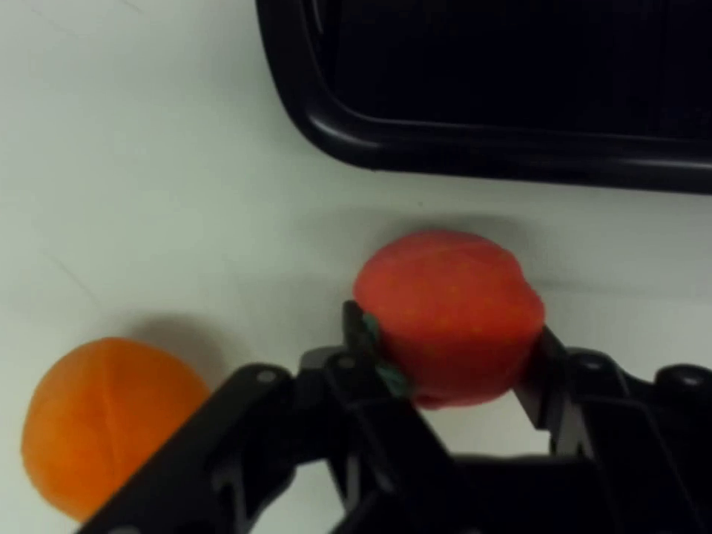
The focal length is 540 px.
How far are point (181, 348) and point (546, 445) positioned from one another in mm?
128

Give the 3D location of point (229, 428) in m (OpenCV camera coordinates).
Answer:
(-0.024, 0.030, 0.101)

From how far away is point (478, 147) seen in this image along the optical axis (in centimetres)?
15.7

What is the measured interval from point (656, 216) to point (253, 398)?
147 mm

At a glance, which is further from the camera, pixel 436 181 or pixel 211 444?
pixel 436 181

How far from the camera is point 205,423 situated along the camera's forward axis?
0.336 feet

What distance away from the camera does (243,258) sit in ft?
0.624

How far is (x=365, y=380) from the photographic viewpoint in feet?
0.388

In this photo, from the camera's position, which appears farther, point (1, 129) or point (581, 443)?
point (1, 129)

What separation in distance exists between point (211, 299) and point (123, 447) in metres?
0.059

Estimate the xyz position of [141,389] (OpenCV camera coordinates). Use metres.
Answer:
(-0.063, 0.036, 0.157)

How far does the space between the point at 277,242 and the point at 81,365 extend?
2.87 inches

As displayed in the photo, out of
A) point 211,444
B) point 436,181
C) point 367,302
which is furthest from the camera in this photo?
point 436,181

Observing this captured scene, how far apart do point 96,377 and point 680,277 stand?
0.185 meters

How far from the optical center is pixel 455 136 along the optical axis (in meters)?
0.157

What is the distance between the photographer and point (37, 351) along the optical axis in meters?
0.193

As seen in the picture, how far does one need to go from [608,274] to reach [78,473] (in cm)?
17.3

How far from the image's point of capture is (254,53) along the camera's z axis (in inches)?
7.59

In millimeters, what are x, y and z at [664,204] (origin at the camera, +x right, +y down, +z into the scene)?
(101, -21, 184)

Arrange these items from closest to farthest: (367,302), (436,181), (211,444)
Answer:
(211,444)
(367,302)
(436,181)

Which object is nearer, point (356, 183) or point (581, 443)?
point (581, 443)

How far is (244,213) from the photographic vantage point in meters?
0.191

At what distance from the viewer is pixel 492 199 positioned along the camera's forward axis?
0.187 metres
